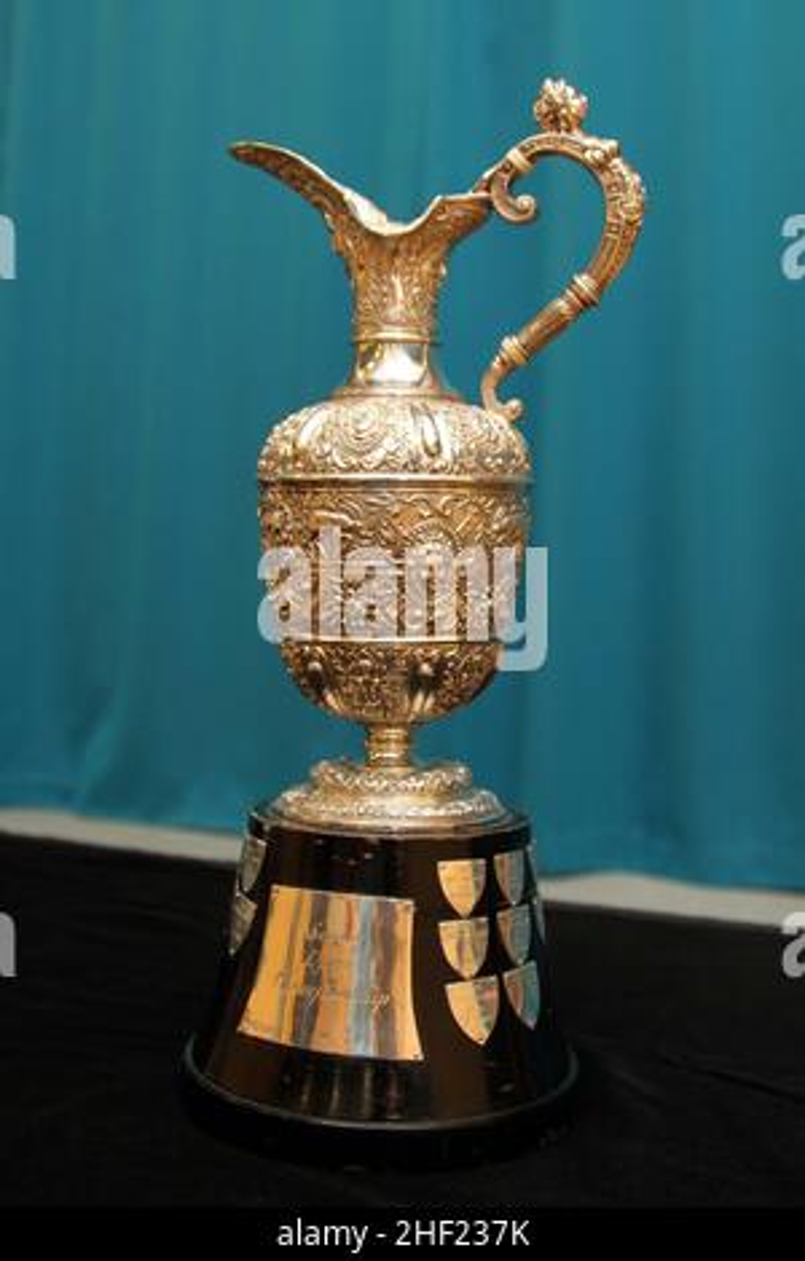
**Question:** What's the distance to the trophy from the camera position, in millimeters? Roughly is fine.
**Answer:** Somewhere near 1073 mm.

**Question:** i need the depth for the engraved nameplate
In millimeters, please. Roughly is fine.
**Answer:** Approximately 1067 mm.

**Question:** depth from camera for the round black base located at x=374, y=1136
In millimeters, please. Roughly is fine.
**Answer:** About 1042 mm.

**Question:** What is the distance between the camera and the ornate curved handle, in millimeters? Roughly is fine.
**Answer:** I'd say 1104 mm.

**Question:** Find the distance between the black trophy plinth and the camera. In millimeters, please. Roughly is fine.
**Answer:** Roughly 1065 mm.

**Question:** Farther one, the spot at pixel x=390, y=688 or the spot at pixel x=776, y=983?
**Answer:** The spot at pixel x=776, y=983 is further.

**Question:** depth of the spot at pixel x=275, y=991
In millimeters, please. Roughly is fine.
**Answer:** Looks like 1081 mm.

